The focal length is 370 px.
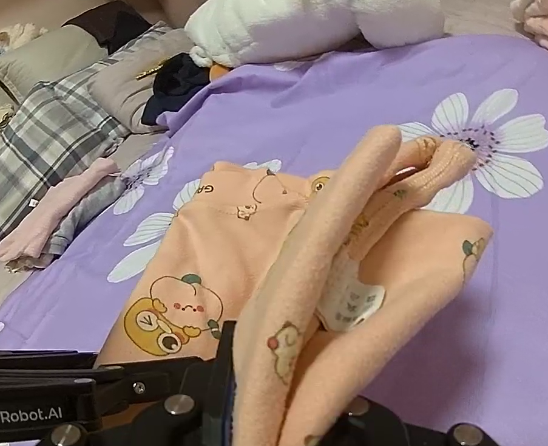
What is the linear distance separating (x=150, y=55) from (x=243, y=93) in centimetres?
53.2

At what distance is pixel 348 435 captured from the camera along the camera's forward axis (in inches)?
2.86

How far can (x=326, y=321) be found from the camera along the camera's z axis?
0.299 feet

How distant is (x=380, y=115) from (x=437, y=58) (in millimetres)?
140

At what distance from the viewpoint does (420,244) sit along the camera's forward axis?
0.365 feet

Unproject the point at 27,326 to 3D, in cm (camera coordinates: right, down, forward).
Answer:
(-36.0, 14.7, 44.2)

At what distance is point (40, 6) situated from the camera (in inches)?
48.17

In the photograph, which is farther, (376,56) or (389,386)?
(376,56)

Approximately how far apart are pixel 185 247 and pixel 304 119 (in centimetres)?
44.6

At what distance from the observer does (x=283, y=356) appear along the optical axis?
7.6cm

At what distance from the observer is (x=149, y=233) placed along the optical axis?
0.511 metres

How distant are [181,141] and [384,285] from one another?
61.5 cm

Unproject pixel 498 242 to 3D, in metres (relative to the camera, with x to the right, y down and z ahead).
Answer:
(0.188, 0.014, 0.270)

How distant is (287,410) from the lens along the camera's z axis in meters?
0.075

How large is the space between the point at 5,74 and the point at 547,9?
62.02 inches

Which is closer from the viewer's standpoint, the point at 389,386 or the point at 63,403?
the point at 63,403

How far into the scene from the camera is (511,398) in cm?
17.2

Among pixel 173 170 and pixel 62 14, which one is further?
pixel 62 14

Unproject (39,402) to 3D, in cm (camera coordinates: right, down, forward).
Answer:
(-7.4, 5.6, 9.0)

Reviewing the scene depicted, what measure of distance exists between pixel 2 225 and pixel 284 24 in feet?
2.481

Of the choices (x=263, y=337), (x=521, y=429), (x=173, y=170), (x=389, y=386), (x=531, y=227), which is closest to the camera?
(x=263, y=337)

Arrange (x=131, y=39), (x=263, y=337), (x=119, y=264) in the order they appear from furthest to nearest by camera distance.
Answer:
(x=131, y=39) → (x=119, y=264) → (x=263, y=337)

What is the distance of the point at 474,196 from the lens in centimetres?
32.4
